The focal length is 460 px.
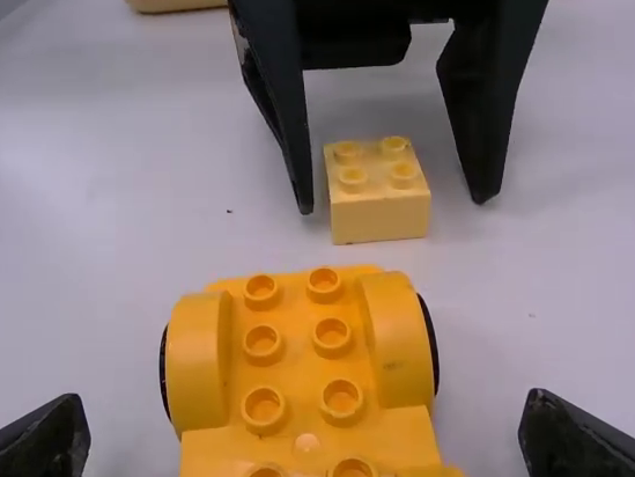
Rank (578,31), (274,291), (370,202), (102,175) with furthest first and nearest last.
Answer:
1. (578,31)
2. (102,175)
3. (370,202)
4. (274,291)

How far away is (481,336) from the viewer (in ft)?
0.426

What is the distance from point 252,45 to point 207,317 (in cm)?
8.9

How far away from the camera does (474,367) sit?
123 millimetres

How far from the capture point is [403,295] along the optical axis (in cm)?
10.3

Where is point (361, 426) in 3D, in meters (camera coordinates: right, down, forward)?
(0.009, 0.039, 0.093)

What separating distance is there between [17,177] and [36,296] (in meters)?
0.086

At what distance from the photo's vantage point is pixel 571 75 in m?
0.241

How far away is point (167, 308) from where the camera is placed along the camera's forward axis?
0.472ft

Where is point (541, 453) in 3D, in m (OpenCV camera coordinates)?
(0.043, 0.041, 0.087)

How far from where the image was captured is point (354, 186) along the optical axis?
149mm

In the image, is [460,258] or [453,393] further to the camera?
[460,258]

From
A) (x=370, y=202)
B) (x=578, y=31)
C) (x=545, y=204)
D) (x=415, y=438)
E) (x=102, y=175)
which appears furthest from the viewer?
(x=578, y=31)

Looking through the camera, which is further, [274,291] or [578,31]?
[578,31]

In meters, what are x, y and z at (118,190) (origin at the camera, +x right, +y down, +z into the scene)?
(-0.086, -0.021, 0.193)

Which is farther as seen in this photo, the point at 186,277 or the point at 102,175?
the point at 102,175

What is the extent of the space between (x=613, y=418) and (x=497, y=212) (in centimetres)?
7.8

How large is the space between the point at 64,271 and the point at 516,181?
174mm

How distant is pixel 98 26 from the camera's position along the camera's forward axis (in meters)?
0.360

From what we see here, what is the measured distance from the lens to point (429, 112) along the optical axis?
224 mm

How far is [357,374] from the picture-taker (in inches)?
3.99

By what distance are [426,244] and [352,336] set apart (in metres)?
0.063
